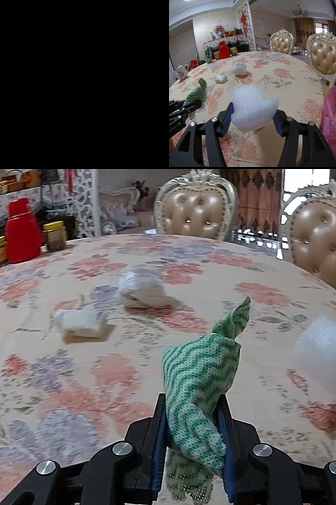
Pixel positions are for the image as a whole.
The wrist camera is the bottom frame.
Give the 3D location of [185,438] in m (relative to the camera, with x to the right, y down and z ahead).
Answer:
(0.006, 0.038, 0.088)

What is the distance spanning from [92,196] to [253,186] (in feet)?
13.140

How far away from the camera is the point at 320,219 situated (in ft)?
2.713

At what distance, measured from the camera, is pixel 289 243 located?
0.956 meters

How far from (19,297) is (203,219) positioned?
1.099 m

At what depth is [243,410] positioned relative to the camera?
20.9 centimetres

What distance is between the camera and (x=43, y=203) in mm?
2197

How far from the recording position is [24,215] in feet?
2.336

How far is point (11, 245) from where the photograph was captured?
737mm

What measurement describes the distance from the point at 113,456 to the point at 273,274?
0.558 metres

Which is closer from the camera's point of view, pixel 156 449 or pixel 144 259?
pixel 156 449

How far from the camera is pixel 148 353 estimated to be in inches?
11.38

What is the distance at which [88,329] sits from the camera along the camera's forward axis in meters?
0.313

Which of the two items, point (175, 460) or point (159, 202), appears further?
point (159, 202)

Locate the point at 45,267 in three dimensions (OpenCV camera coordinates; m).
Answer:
(-0.370, -0.206, 0.659)

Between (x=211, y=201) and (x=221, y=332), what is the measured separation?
1.344m

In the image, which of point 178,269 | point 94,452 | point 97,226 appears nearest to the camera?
point 94,452

